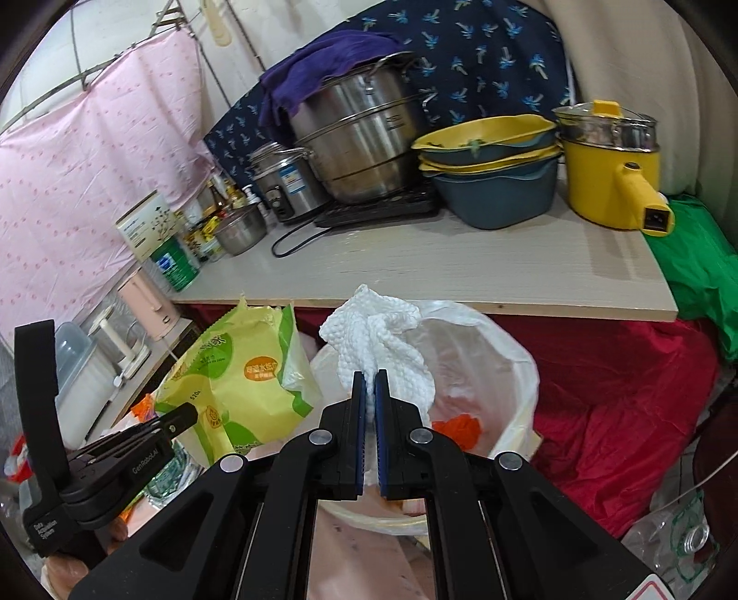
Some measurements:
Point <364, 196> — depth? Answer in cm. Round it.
54 centimeters

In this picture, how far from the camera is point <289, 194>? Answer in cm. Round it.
73 centimeters

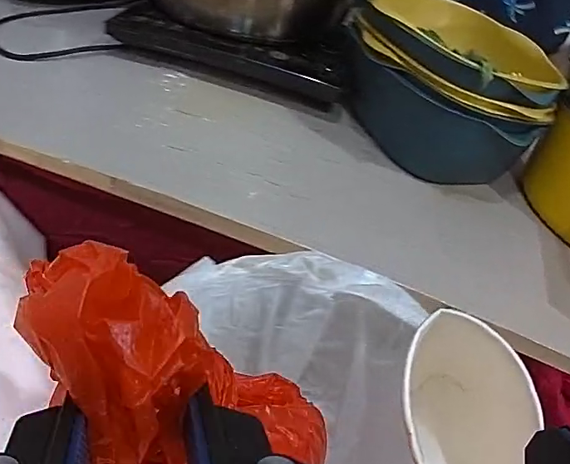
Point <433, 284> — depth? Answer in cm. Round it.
39 centimeters

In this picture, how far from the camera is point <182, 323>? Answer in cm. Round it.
11 centimeters

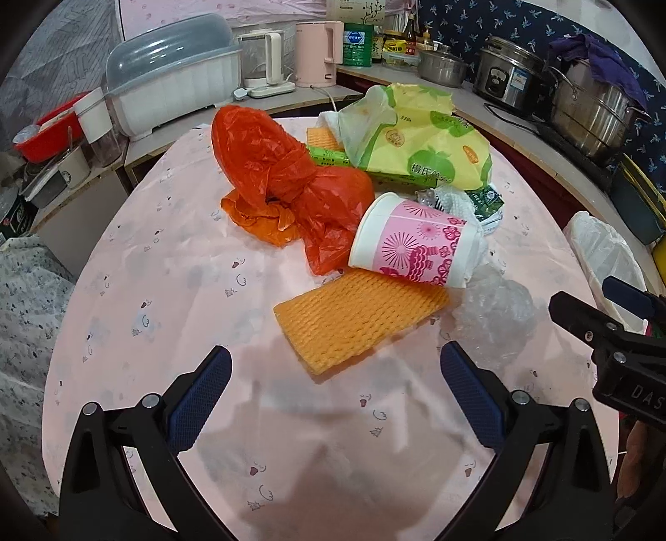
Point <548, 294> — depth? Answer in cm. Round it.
21 centimeters

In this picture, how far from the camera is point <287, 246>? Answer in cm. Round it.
24 centimeters

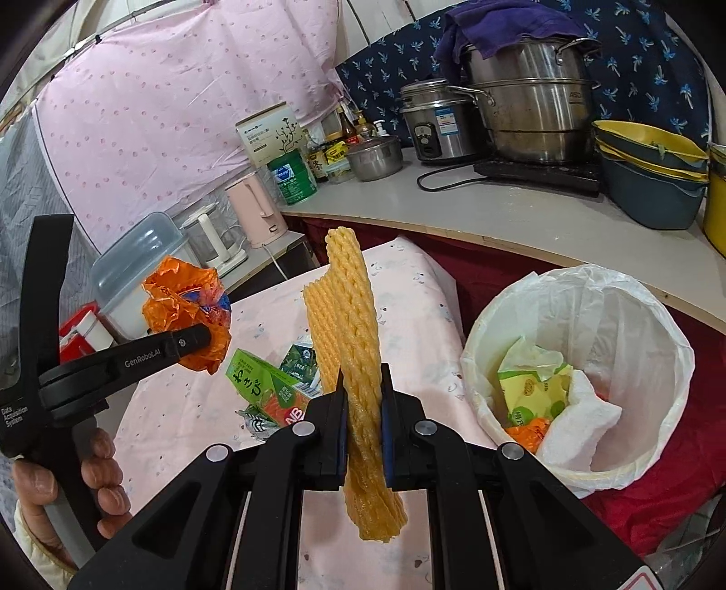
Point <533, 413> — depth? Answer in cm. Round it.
27 centimeters

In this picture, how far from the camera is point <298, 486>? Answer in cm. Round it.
6 centimeters

